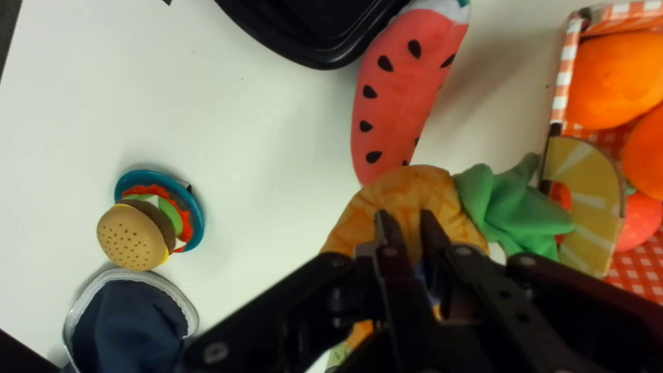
> Turned a quarter turn clockwise, would the burger toy sit above the plush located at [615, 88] in the picture?
Yes.
> When the plush is spotted before the burger toy during a straight side-to-side glance across the photo, toward which side, right or left, is the glance moving?
Left.
> If you scatter-plot the objects' pixel coordinates on matplotlib's default y-up axes without inverting them, which of the plush or the burger toy is plotted lower?
The plush.
> If pixels are streamed from the bottom row upward, does the plush arrive before the burger toy?
No.
